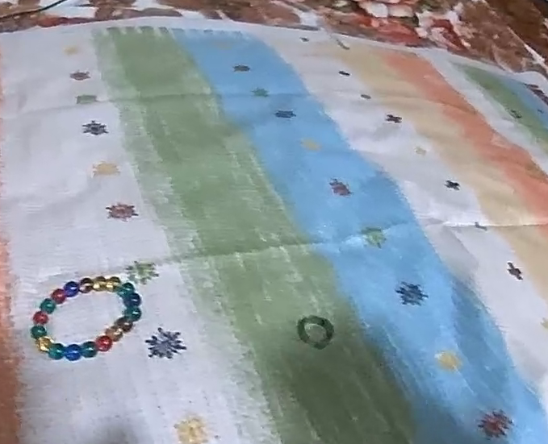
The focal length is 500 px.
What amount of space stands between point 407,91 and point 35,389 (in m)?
0.603

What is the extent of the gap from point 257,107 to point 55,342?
1.103 ft

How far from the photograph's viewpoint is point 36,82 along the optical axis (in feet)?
1.533

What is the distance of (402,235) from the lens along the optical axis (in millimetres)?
414

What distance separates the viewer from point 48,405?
0.752 ft

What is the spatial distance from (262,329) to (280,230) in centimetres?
9.7

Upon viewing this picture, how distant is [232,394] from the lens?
26.6cm

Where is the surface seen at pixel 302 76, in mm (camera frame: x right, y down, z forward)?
(39, -183, 603)

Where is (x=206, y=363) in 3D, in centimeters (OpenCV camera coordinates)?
(-3.9, 8.2, 27.7)

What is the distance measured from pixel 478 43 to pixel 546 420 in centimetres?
90.9

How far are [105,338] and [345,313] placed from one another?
0.529ft

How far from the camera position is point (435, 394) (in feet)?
0.993

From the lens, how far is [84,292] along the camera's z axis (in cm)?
29.2

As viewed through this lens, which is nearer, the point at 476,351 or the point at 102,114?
the point at 476,351

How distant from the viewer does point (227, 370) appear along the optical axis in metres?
0.278

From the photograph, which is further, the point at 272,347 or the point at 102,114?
the point at 102,114

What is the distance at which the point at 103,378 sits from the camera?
252 mm

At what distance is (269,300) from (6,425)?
0.603 feet

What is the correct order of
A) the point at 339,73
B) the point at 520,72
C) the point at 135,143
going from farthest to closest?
the point at 520,72 > the point at 339,73 > the point at 135,143

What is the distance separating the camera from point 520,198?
0.541 metres

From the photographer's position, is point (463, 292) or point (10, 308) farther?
point (463, 292)

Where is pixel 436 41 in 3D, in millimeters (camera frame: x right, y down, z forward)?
(330, -376, 923)

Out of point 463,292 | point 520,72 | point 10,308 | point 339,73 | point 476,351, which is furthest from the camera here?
point 520,72
